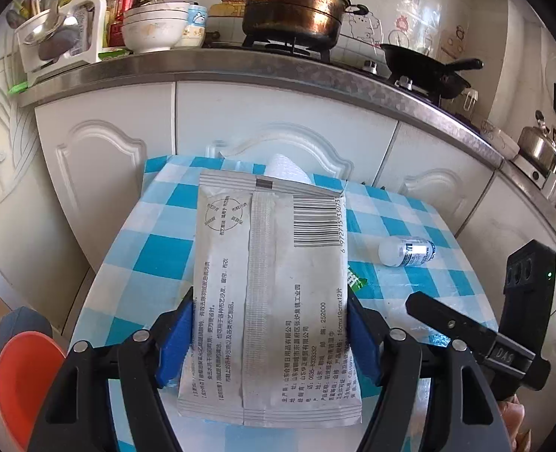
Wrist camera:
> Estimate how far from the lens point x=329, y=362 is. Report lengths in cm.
9.3cm
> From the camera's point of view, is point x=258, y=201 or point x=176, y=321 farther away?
point x=258, y=201
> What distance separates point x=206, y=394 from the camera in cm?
8.4cm
